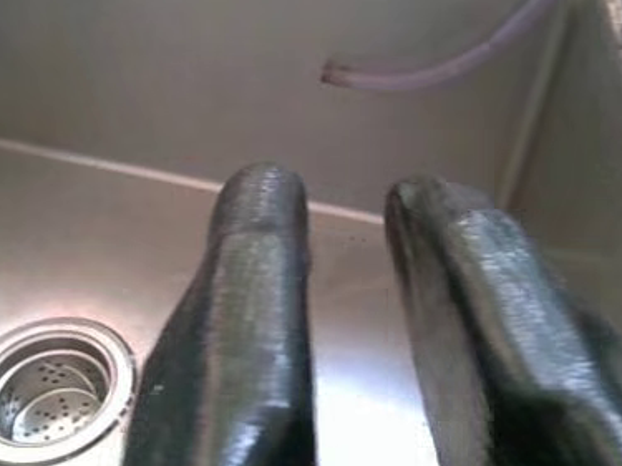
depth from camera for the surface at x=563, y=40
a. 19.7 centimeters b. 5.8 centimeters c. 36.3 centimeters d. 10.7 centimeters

c. 36.3 centimeters

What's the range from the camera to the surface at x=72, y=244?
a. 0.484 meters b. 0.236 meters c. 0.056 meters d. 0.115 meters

a. 0.484 meters

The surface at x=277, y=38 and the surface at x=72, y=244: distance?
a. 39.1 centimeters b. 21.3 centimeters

b. 21.3 centimeters

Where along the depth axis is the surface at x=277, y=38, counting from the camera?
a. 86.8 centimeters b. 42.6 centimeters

b. 42.6 centimeters

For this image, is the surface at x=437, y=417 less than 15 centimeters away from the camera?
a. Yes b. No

a. Yes

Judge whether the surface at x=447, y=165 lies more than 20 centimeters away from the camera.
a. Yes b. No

a. Yes

